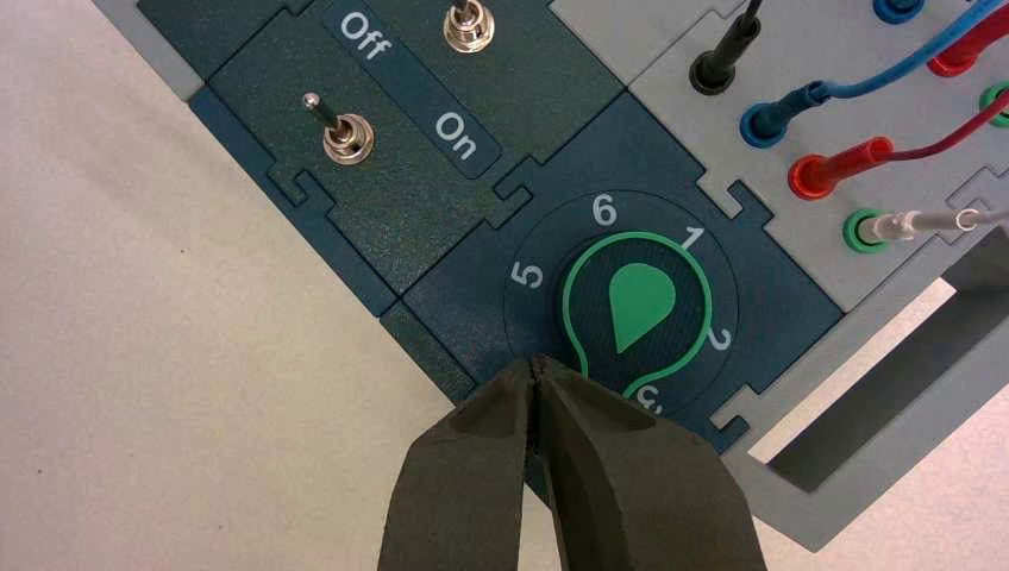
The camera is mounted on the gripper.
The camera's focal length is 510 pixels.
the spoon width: Not in the image.
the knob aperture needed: 41 mm.
